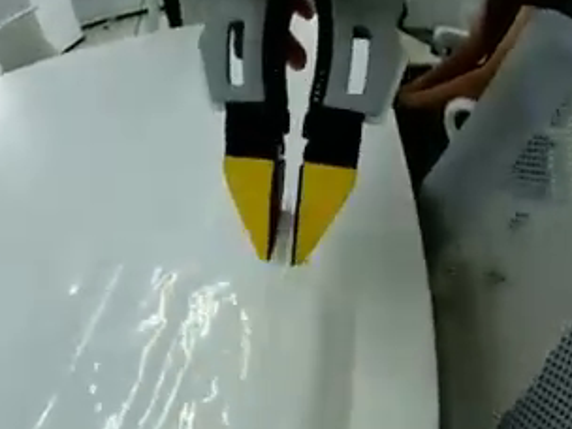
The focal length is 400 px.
**Question:** Along the viewing direction, how far away is the spot at pixel [392, 51] (m)?
**Answer:** 0.142 m.

**Question:** depth of the spot at pixel [249, 96]
Give it in m.
**Answer:** 0.157 m.

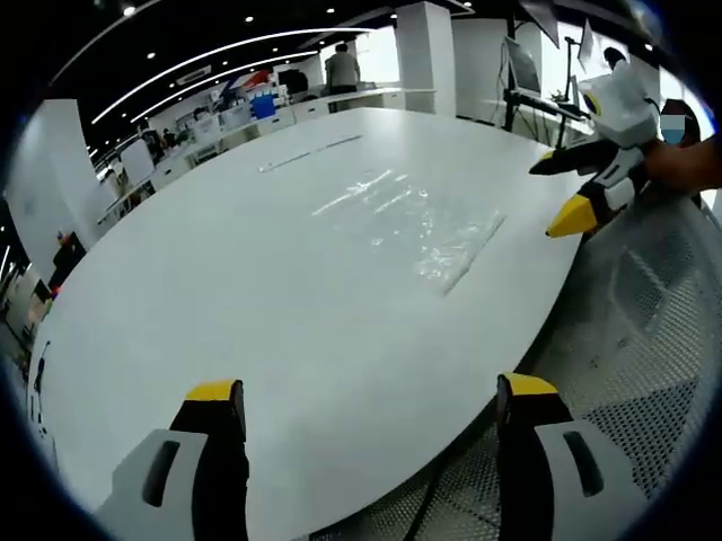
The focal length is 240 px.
**Question:** Along the viewing direction, how far away is the spot at pixel [440, 290] (m)?
**Answer:** 0.203 m.

**Question:** depth of the spot at pixel [266, 446]
Give it in m.
**Answer:** 0.122 m.

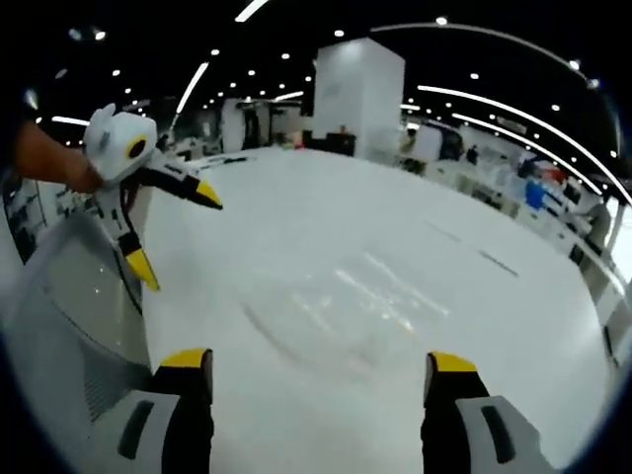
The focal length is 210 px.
**Question:** Along the viewing direction, how far away is the spot at pixel [309, 219] (m)?
**Answer:** 0.432 m.

**Question:** depth of the spot at pixel [245, 367]
Give it in m.
**Answer:** 0.166 m.

